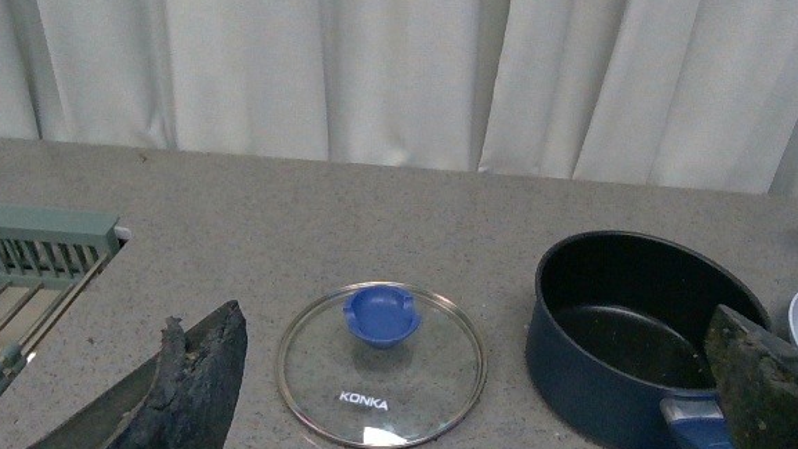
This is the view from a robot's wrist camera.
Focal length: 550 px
Prompt: What's the forward offset of the blue knob from the fingertips along the tool axis?
Response: around 260 mm

Prompt: If the gripper moves 600 mm in the direction it points, is it still short of the pot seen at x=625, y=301, or not? True or false?
Response: false

Prompt: The blue knob left of the gripper? True or false?
Response: true

Prompt: Sideways move to line up with the pot, please.
Response: right by 178 mm

